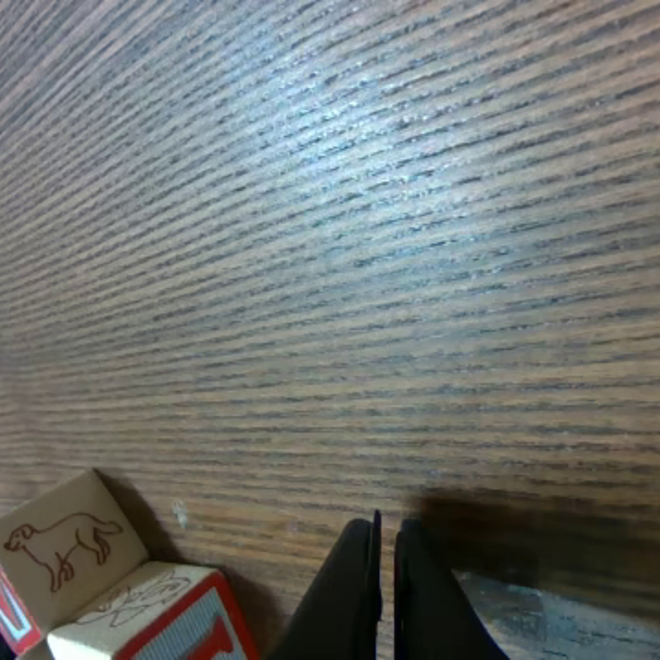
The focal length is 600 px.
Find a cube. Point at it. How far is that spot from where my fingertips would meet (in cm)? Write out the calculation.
Where the fingertips would meet: at (385, 546), depth ≈ 9.5 cm
Cube: at (55, 550), depth ≈ 14.1 cm
Ahead = object depth − fingertip depth = 14.1 − 9.5 = 4.6 cm
Right of the fingertips ≈ -7.9 cm
Down from the fingertips ≈ 1.8 cm
Distance = √(ahead² + right² + down²) = √(4.6² + (-7.9)² + 1.8²) = 9.3 cm
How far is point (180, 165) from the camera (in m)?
0.10
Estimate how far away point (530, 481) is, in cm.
8.4
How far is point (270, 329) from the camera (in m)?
0.10
